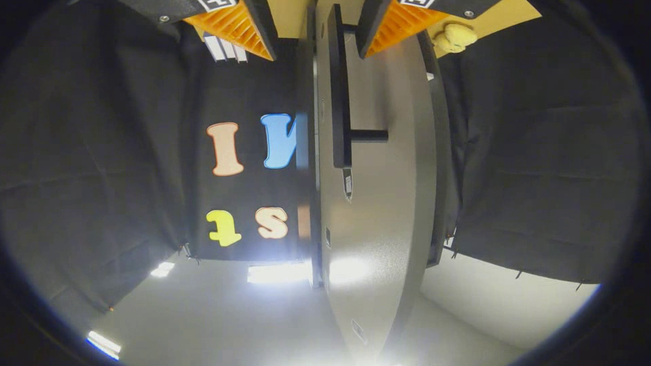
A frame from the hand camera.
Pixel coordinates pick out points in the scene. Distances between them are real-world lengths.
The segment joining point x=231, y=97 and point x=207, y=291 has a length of 245 cm.
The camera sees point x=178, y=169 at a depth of 94 cm.
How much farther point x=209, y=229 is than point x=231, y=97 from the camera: 17 cm.
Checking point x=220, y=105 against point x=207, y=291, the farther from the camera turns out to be point x=207, y=291.
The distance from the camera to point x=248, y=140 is 104 cm.
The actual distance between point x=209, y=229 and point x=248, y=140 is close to 62 cm.
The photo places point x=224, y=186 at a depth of 107 cm.
